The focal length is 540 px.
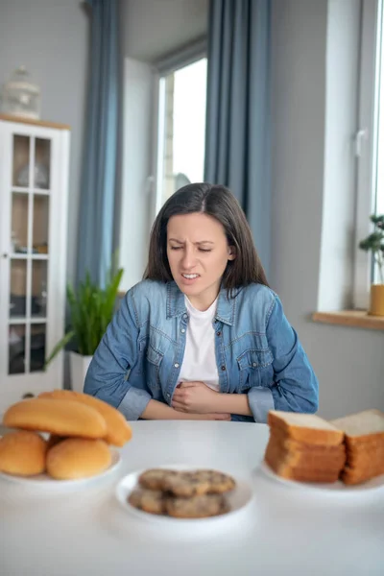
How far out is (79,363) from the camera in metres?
3.55

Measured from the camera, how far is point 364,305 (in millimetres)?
2566

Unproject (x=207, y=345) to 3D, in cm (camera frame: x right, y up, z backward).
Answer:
(4, -15, -143)

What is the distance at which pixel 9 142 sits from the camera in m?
3.34

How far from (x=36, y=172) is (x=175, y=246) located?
2416 mm

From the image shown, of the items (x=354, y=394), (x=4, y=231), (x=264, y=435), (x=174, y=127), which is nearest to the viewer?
(x=264, y=435)

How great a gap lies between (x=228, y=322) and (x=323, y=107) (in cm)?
145

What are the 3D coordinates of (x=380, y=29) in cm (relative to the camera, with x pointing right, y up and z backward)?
(87, 119, -251)

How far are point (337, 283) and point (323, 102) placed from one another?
83cm

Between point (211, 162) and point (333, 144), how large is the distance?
64 cm

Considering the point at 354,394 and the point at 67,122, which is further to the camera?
the point at 67,122

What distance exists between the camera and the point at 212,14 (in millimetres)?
2832

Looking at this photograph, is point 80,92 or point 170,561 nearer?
point 170,561

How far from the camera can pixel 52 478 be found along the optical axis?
74 cm

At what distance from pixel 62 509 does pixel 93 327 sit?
2822mm

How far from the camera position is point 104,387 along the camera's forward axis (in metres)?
1.34

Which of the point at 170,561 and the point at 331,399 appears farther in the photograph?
the point at 331,399

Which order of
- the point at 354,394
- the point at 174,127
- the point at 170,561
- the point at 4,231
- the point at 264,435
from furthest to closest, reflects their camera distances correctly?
the point at 174,127 > the point at 4,231 > the point at 354,394 > the point at 264,435 > the point at 170,561

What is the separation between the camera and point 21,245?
3.46m

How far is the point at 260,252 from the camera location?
2.59m

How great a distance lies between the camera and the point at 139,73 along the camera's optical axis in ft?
13.1

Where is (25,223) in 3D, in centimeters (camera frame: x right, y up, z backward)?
(-106, 41, -345)

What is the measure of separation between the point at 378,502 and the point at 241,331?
70 cm
